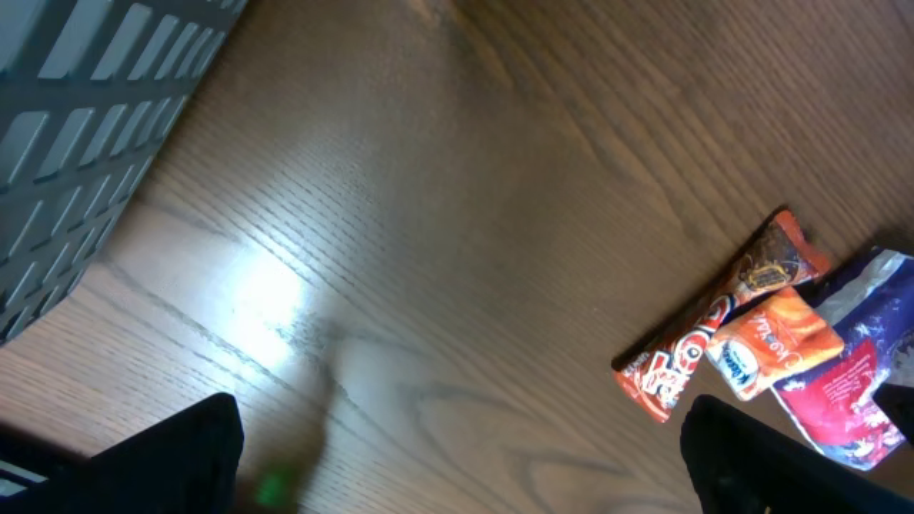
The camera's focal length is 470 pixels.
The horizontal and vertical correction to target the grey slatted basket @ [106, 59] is 10.4 cm left and 6.5 cm up.
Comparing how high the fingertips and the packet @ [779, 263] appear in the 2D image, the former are lower.
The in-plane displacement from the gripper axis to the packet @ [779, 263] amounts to 22.5 cm right and 7.4 cm down.
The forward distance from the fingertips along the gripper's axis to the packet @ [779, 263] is 21.9 cm.
